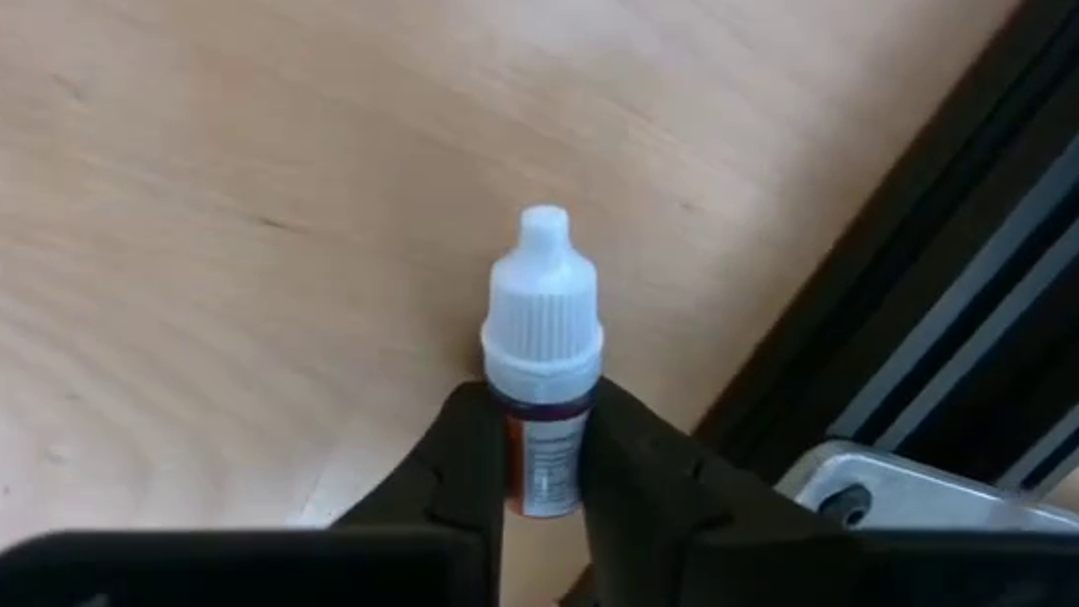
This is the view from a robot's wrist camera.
[request] How wide do my fingers need to spread to hold the white cap at x=543, y=329? (Unit: centimetres) Just the number.
[reply] 1.5
[request] Please tell me the depth of the white cap at x=543, y=329 as seen from the camera. (Unit: centimetres) Just the number.
[reply] 8.8
[request] How long is the white cap at x=543, y=329 from one end to the other? (Unit: centimetres) Just the number.
[reply] 2.8
